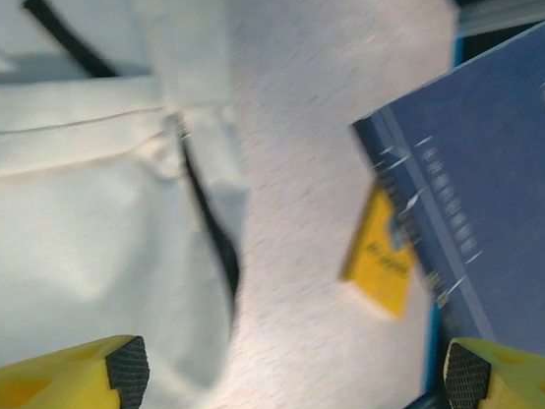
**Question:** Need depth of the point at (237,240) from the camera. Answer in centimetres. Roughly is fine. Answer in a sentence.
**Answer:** The distance between the lens and the point at (237,240) is 27 cm.

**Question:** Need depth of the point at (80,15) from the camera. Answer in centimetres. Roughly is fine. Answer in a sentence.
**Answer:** Measured from the camera, the point at (80,15) is 20 cm away.

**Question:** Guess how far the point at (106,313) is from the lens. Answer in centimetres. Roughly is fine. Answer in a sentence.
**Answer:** The range from the camera to the point at (106,313) is 20 cm.

